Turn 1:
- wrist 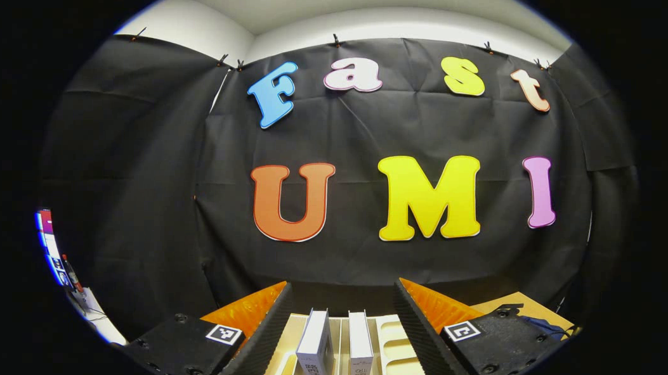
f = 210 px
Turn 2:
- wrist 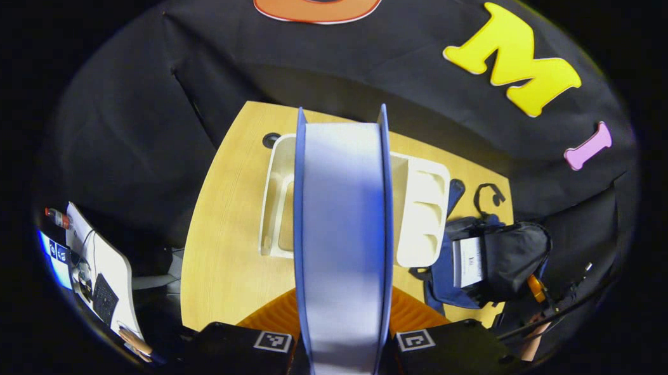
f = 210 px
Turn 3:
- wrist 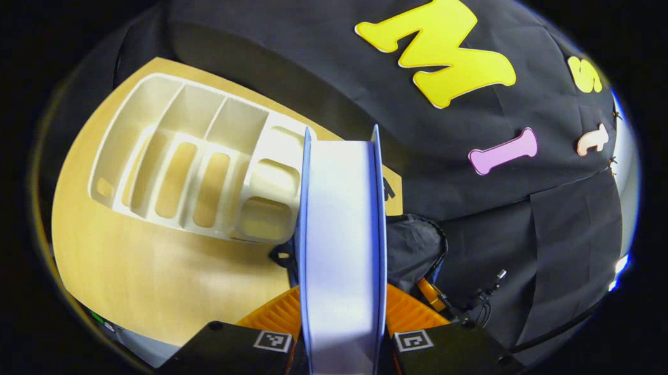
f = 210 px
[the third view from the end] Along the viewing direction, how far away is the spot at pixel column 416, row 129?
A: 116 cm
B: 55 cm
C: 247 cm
B
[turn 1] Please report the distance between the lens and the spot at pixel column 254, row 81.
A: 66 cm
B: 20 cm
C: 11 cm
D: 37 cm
A
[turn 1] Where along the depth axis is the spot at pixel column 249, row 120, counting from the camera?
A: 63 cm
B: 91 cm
A
